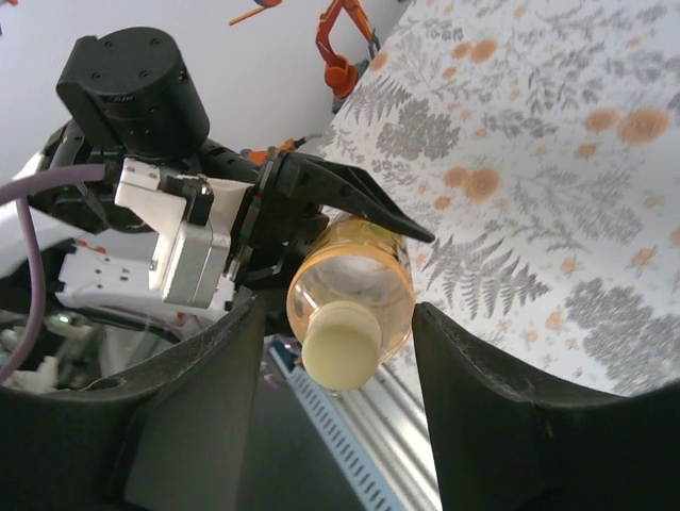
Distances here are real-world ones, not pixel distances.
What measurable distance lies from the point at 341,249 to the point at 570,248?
33.6cm

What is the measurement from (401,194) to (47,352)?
48.02 inches

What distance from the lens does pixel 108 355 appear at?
43.33 inches

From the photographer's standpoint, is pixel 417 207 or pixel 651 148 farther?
pixel 417 207

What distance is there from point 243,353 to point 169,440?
4.8 centimetres

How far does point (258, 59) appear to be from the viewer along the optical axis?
2.399ft

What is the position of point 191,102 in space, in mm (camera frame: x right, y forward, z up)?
(-92, 256, 94)

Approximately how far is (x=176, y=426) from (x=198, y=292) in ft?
0.468

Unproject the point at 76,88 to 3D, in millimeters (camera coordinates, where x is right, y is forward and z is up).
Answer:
(-143, 225, 90)

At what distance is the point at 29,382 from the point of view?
4.026ft

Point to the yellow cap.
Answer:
(341,344)

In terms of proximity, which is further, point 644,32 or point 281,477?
point 281,477

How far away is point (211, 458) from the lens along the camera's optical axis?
0.088m

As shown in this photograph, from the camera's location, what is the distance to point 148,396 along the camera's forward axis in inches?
2.58

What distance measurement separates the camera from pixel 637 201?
403mm

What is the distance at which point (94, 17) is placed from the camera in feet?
1.910

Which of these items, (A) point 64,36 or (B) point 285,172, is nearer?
(B) point 285,172

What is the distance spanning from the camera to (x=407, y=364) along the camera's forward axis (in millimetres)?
511
